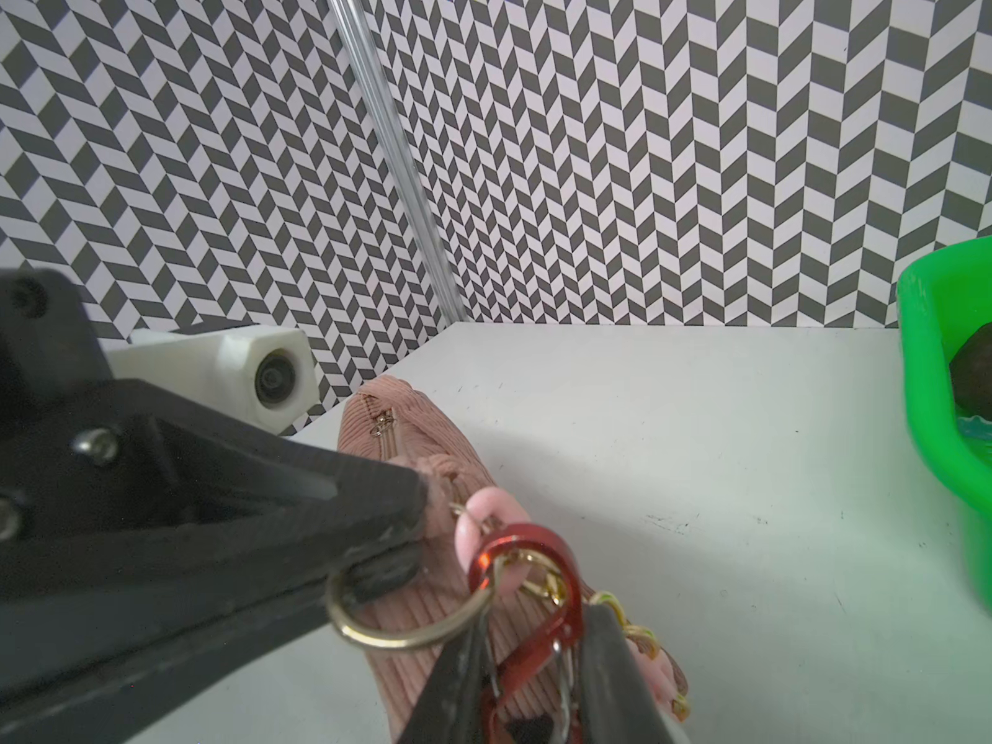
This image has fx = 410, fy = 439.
How long is a straight line from the fingertips to the basket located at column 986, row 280?
The fingertips are 14.4 inches from the basket.
How big is the gap between the gripper tips and the small reddish clasp?
I'd put it at 0.8 inches.
